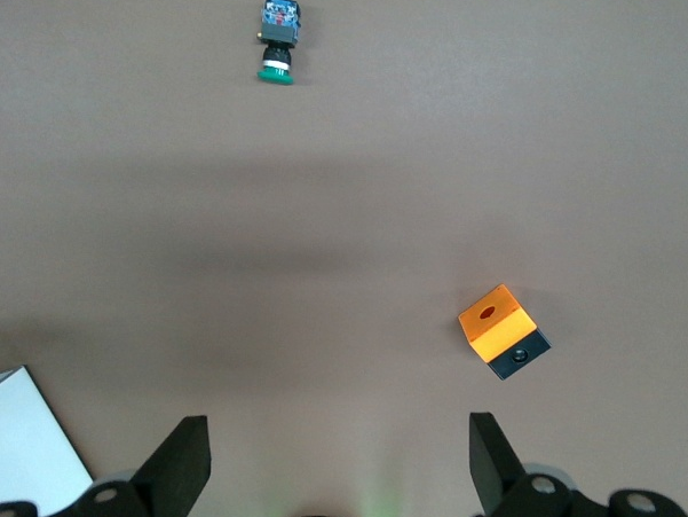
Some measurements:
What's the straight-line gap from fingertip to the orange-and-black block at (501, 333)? Estimated at 37.8 centimeters.
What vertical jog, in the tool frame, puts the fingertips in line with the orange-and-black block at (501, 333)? Move 6.3 centimeters down.
